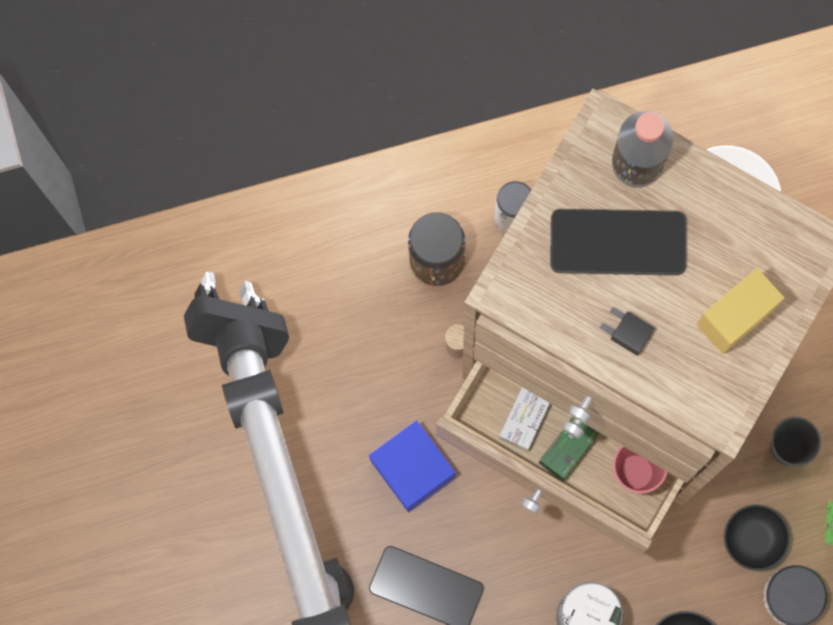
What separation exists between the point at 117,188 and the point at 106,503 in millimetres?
1101

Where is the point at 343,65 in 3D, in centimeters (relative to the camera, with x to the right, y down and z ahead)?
(-13.7, -46.1, 418.4)

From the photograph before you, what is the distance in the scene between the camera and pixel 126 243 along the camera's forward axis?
10.632ft

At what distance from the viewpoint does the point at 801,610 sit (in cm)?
309.9

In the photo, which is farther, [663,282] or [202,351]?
[202,351]

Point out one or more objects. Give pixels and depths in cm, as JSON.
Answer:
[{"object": "bottle", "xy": [642, 148], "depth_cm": 249.5}, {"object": "cup", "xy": [795, 442], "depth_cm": 317.1}]

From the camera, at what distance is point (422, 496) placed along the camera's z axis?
3091 millimetres

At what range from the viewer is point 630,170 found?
255.8 centimetres

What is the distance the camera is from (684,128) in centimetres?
325.8

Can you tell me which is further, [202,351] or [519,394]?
[202,351]

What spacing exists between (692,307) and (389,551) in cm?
73.8

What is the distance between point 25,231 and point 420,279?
92.4 cm

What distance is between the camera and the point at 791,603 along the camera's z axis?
3101 millimetres

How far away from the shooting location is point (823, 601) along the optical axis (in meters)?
3.10

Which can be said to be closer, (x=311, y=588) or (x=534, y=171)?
(x=311, y=588)

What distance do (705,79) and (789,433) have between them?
531 millimetres

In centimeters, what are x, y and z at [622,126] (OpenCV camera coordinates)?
(23.1, -20.9, 251.8)

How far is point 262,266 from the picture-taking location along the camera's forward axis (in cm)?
323.2
